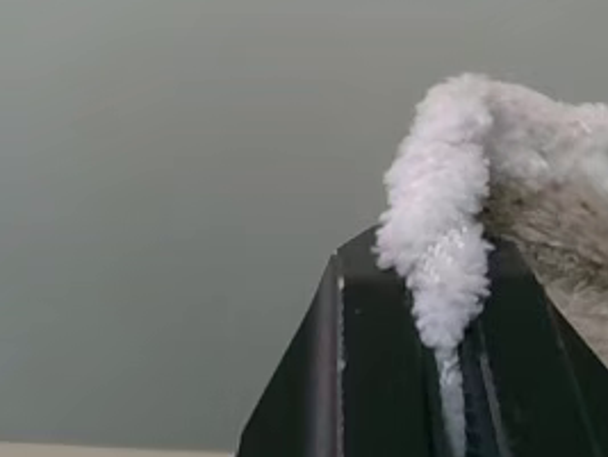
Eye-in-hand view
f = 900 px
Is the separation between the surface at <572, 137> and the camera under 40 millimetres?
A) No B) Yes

A) No

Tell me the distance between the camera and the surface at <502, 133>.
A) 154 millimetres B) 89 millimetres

B) 89 millimetres

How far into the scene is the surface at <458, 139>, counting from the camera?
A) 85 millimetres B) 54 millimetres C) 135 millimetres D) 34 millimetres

A) 85 millimetres

